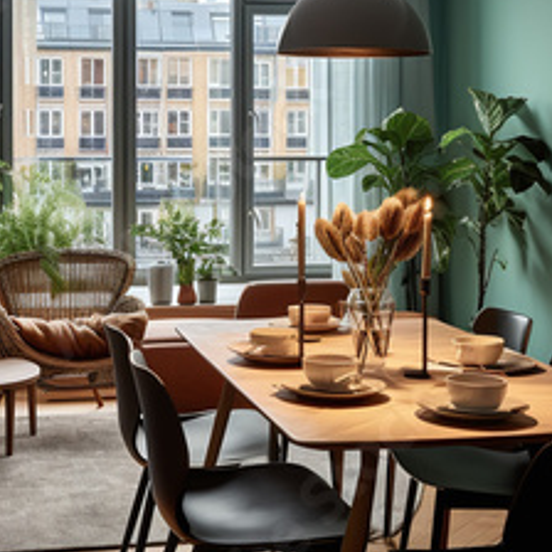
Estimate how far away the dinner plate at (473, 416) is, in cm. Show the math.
Edges: (420, 409), (526, 409)
Physical size ≈ 22.7 cm
Size in the image = 526 − 420 = 106 px
Focal length ≈ 1160 px
Distance from the camera = focal length × physical size ÷ size in the image = 1160 × 22.7 ÷ 106 = 248.4 cm
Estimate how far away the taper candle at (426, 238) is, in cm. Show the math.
Edges: (428, 196), (425, 280)
Physical size ≈ 20.9 cm
Size in the image = √((428 − 425)² + (280 − 196)²) = 84 px
Distance from the camera = focal length × physical size ÷ size in the image = 1160 × 20.9 ÷ 84 = 288.6 cm
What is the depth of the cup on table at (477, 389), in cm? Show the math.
Edges: (446, 385), (508, 385)
Physical size ≈ 13.3 cm
Size in the image = 508 − 446 = 62 px
Distance from the camera = focal length × physical size ÷ size in the image = 1160 × 13.3 ÷ 62 = 248.8 cm
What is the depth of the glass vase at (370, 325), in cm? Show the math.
Edges: (367, 293), (363, 372)
Physical size ≈ 21.7 cm
Size in the image = √((367 − 363)² + (372 − 293)²) = 79 px
Distance from the camera = focal length × physical size ÷ size in the image = 1160 × 21.7 ÷ 79 = 318.6 cm
